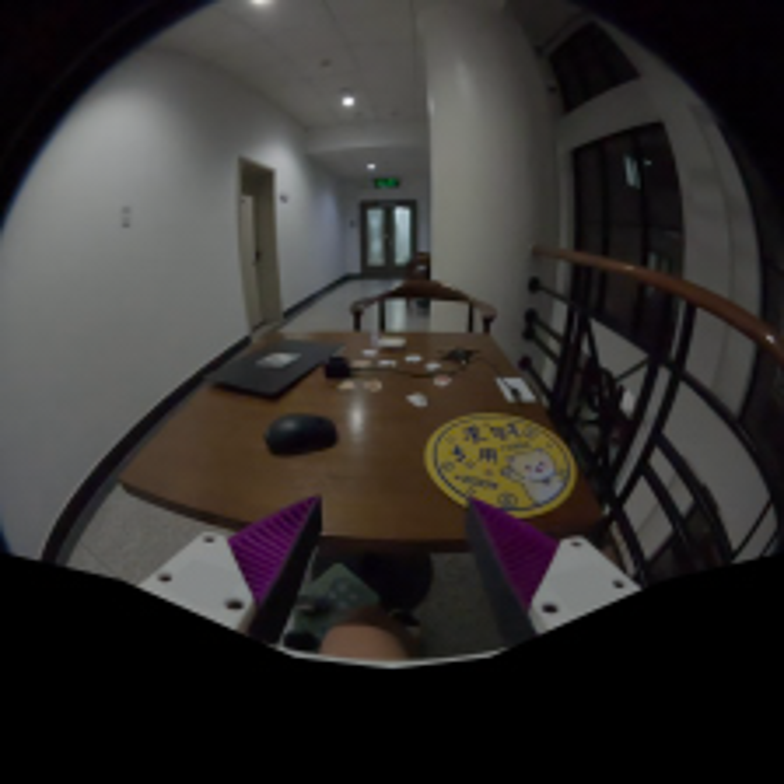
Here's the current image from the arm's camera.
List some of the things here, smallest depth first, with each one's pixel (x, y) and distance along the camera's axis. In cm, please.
1. yellow round fan: [519, 467]; 38.5 cm
2. black computer mouse: [306, 432]; 42.8 cm
3. black power adapter: [337, 365]; 62.9 cm
4. black laptop: [267, 372]; 64.0 cm
5. wooden chair: [414, 288]; 155.3 cm

